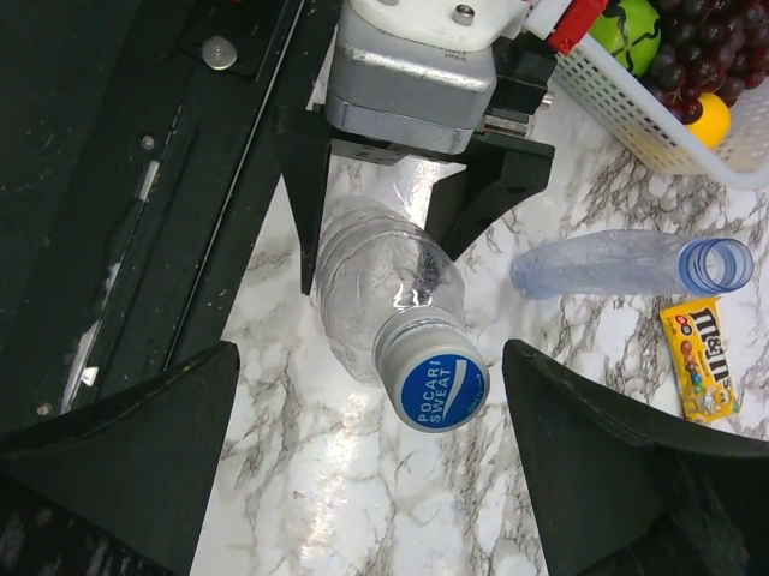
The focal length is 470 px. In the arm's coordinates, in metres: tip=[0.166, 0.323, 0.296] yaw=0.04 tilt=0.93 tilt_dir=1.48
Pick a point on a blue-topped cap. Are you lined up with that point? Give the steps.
Blue-topped cap: pixel (440, 389)
Where the gripper would land if lowered vertically: (366, 351)
Error right in the image ~ 0.018 m
Error up in the image ~ -0.010 m
Image right, in the arm's axes = (cos(yaw), sin(yaw)) = (cos(0.04), sin(0.04)) = (0.999, 0.040)
Image up, in the arm's axes = (-sin(yaw), cos(yaw)) = (-0.040, 0.999)
Move = error right * image right + error up * image up = 0.018 * (0.999, 0.040) + (-0.010) * (-0.040, 0.999) = (0.018, -0.009) m
Target = tip + move = (0.166, 0.323) + (0.018, -0.009) = (0.184, 0.314) m
Distance to move = sqrt(0.018**2 + (-0.009)**2) = 0.02012 m
Lined up (within 0.02 m)? 0.02012 >= 0.02, so no
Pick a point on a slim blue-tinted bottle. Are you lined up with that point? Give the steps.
Slim blue-tinted bottle: pixel (625, 264)
Where the gripper would land if lowered vertically: (366, 351)
Error right in the image ~ 0.187 m
Error up in the image ~ 0.044 m
Image right, in the arm's axes = (cos(yaw), sin(yaw)) = (cos(0.04), sin(0.04)) = (0.999, 0.040)
Image up, in the arm's axes = (-sin(yaw), cos(yaw)) = (-0.040, 0.999)
Move = error right * image right + error up * image up = 0.187 * (0.999, 0.040) + 0.044 * (-0.040, 0.999) = (0.185, 0.051) m
Target = tip + move = (0.166, 0.323) + (0.185, 0.051) = (0.351, 0.374) m
Distance to move = sqrt(0.185**2 + 0.051**2) = 0.192 m
Lined up (within 0.02 m)? 0.192 >= 0.02, so no
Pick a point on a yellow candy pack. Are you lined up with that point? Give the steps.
Yellow candy pack: pixel (699, 357)
Where the gripper would land if lowered vertically: (366, 351)
Error right in the image ~ 0.365 m
Error up in the image ~ -0.033 m
Image right, in the arm's axes = (cos(yaw), sin(yaw)) = (cos(0.04), sin(0.04)) = (0.999, 0.040)
Image up, in the arm's axes = (-sin(yaw), cos(yaw)) = (-0.040, 0.999)
Move = error right * image right + error up * image up = 0.365 * (0.999, 0.040) + (-0.033) * (-0.040, 0.999) = (0.366, -0.018) m
Target = tip + move = (0.166, 0.323) + (0.366, -0.018) = (0.532, 0.305) m
Distance to move = sqrt(0.366**2 + (-0.018)**2) = 0.366 m
Lined up (within 0.02 m)? 0.366 >= 0.02, so no
